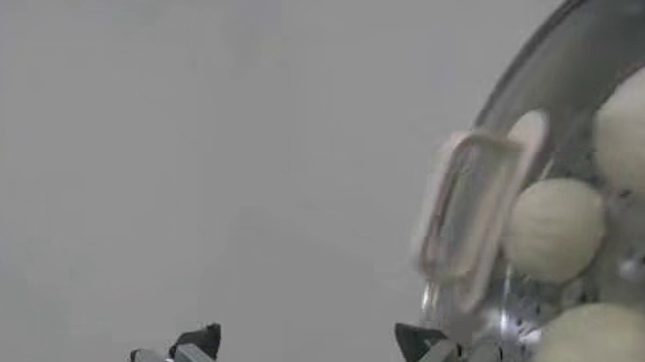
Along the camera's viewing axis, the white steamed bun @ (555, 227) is 29.6 centimeters out.
